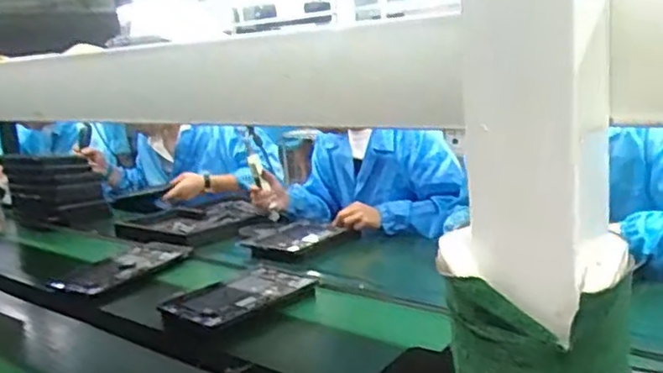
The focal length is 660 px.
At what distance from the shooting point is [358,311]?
52.22 inches

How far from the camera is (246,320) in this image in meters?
1.16

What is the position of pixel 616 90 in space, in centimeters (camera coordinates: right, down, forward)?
(10.4, -3.5, 24.2)

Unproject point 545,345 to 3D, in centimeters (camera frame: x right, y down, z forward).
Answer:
(7.4, 5.5, 22.8)

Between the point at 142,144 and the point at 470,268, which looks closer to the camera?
the point at 470,268

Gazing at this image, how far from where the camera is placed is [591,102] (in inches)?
9.09

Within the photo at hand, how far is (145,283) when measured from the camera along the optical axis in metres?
1.42

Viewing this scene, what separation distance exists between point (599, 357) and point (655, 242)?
1.07 m

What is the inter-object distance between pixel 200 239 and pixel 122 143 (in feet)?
3.70

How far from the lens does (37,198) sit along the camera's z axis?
1.98 metres

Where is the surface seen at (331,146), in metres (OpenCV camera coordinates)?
(-0.001, -0.113, 1.880)

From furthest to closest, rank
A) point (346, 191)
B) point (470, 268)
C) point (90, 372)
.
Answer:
point (346, 191), point (90, 372), point (470, 268)

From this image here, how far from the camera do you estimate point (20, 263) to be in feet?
6.00

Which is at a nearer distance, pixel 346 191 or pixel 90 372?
pixel 90 372

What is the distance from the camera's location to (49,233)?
174.1cm

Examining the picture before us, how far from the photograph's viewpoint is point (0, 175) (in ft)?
7.52

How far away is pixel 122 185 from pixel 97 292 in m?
1.18

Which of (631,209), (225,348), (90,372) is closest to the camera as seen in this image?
(225,348)

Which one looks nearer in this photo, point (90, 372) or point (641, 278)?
point (641, 278)

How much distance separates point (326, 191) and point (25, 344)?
0.86 meters

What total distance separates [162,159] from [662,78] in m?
2.54

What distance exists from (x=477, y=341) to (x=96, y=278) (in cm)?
128.8

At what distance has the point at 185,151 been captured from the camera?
2.40m
